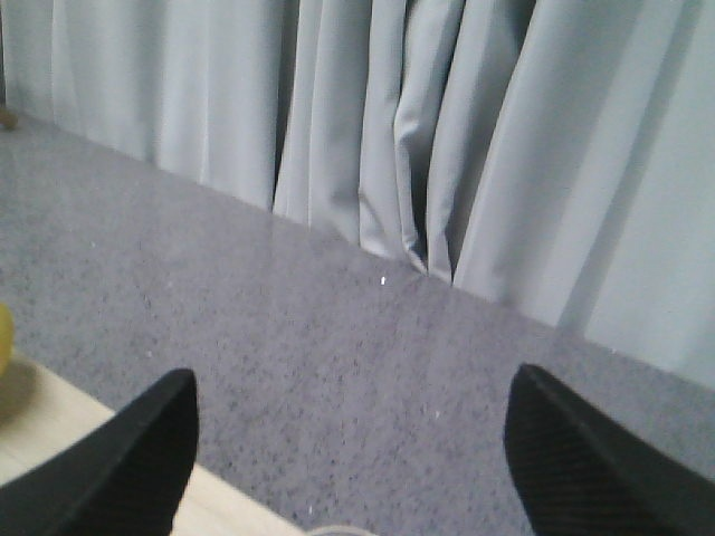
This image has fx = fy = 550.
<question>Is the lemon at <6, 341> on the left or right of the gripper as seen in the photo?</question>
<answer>left</answer>
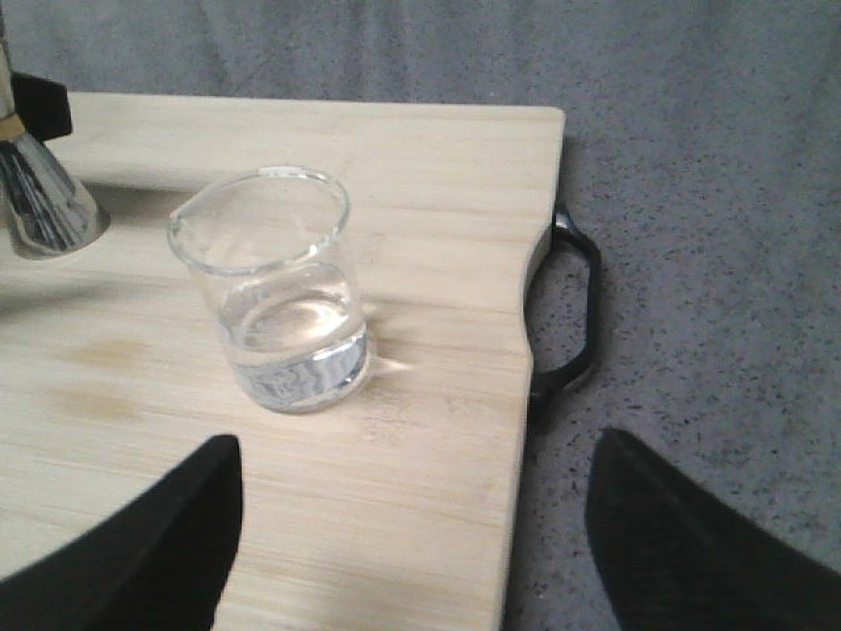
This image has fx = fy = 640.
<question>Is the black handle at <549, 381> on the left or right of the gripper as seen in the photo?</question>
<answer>right</answer>
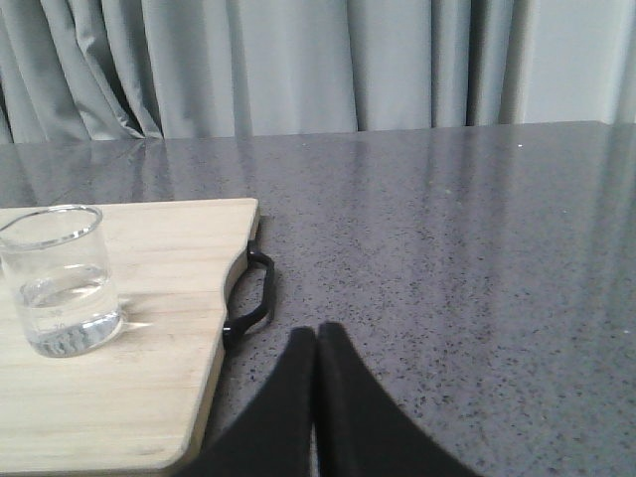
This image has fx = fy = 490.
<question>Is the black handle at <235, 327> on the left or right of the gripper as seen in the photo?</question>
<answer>left</answer>
